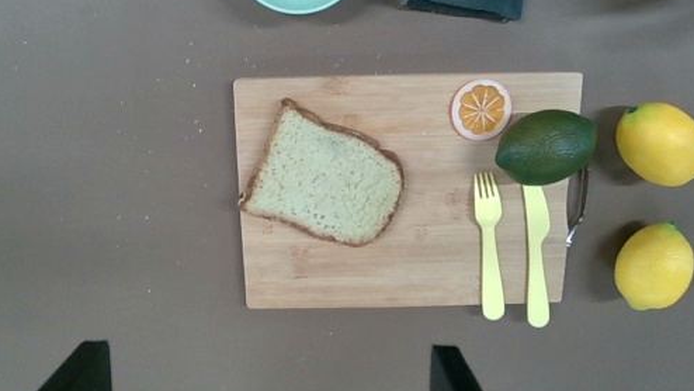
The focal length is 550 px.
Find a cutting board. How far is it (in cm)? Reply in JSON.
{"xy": [422, 263], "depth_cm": 55.9}
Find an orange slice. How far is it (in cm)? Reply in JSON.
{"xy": [481, 104], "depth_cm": 51.3}
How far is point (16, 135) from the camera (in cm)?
54.6
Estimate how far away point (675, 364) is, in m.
0.590
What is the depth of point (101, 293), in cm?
58.5
